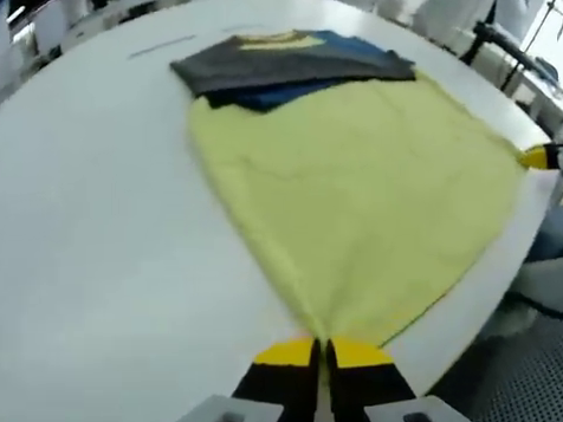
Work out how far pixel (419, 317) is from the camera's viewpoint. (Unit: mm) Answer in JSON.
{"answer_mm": 125}

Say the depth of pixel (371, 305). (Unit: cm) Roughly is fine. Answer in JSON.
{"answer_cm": 13}

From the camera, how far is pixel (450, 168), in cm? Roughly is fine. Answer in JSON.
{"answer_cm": 20}

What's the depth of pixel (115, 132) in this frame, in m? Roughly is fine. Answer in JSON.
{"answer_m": 0.22}

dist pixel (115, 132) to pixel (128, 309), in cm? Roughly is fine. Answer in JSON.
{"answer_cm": 19}

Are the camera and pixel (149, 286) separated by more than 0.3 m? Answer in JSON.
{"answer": false}

